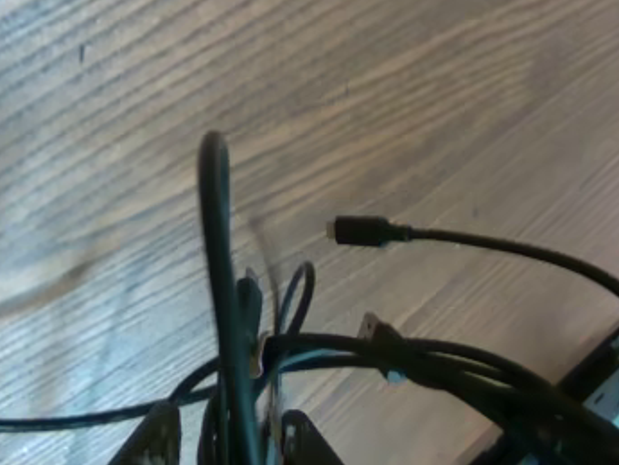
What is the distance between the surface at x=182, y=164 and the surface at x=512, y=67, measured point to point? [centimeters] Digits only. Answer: 22.9
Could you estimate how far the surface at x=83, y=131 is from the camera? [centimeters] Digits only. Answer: 22.3
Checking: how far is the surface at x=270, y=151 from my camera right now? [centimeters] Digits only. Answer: 28.3
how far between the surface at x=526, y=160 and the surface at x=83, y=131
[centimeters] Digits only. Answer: 30.8
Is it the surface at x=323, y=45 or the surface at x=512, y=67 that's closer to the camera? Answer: surface at x=323, y=45
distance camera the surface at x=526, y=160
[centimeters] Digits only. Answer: 42.0
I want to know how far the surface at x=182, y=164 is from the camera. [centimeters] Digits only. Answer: 25.6
